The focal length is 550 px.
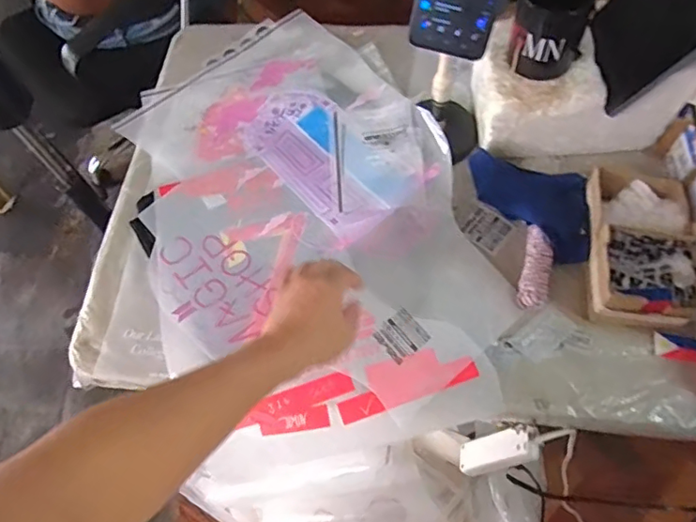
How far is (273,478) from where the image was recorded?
0.88 metres

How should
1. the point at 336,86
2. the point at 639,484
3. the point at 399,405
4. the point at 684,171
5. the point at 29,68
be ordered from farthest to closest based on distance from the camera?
1. the point at 29,68
2. the point at 639,484
3. the point at 336,86
4. the point at 684,171
5. the point at 399,405

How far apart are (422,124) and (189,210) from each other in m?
0.34

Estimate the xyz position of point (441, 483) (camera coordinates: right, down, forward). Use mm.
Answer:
(151, 361, 886)

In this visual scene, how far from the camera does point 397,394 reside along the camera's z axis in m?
0.61

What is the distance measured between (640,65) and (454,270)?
1.140ft

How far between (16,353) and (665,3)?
1.65 metres

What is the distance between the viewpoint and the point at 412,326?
642 mm

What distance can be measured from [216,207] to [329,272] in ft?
0.80

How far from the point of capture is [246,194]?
0.74m

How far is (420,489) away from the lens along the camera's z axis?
85.2 centimetres

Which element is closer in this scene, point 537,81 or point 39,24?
point 537,81

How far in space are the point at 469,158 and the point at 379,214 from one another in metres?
0.15

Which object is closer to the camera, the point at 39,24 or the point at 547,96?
the point at 547,96

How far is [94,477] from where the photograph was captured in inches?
13.27

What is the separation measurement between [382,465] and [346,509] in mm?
88

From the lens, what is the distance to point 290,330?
49.9 cm

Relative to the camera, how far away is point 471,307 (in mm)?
657

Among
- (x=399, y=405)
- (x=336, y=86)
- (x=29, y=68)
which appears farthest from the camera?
(x=29, y=68)

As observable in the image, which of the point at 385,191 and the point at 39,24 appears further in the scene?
the point at 39,24

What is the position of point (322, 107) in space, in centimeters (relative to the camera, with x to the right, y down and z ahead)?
(-3.8, -22.6, 80.6)

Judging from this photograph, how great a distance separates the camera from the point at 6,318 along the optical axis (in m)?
1.62

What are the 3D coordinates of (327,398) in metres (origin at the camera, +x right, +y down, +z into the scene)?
(-0.023, 0.154, 0.614)
